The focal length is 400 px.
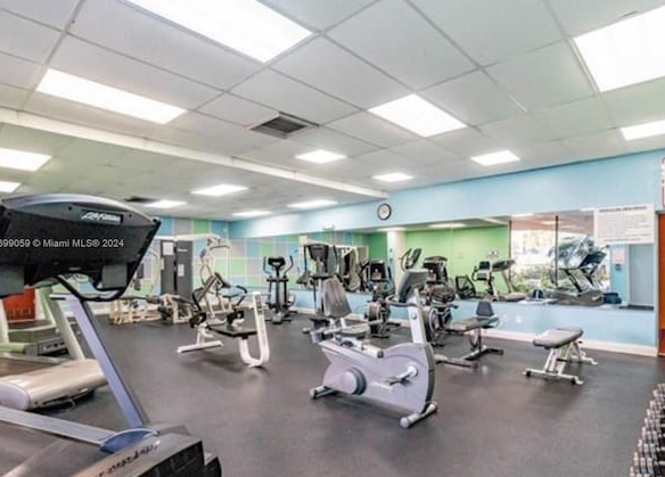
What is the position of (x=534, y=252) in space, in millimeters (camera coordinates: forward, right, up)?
(6480, 3359, -228)

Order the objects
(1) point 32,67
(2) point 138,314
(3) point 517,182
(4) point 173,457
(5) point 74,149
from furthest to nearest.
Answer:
(2) point 138,314
(3) point 517,182
(5) point 74,149
(1) point 32,67
(4) point 173,457

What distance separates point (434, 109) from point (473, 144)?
1.22m

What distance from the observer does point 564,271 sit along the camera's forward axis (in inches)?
238

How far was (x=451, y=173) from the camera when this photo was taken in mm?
6225

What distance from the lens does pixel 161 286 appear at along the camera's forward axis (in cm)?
933

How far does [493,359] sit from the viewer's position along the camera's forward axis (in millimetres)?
4875

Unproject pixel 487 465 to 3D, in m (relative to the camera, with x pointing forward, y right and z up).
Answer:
(2.34, 0.94, -1.36)

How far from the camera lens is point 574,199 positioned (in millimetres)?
5520

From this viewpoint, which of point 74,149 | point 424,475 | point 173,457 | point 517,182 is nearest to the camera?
point 173,457

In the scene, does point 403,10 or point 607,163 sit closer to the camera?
point 403,10

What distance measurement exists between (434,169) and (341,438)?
14.1 feet

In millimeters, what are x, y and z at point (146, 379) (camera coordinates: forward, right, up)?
(4267, -1987, -1512)

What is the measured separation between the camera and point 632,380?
389 cm

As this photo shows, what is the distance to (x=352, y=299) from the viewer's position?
27.7 feet

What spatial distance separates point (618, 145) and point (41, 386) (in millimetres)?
6419

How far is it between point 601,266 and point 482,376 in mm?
3004

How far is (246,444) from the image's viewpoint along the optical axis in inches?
106

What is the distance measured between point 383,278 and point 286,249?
4052mm

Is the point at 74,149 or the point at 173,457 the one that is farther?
the point at 74,149

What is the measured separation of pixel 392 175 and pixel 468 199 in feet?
4.60

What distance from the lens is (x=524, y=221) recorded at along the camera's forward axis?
21.1ft

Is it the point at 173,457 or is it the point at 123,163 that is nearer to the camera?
the point at 173,457
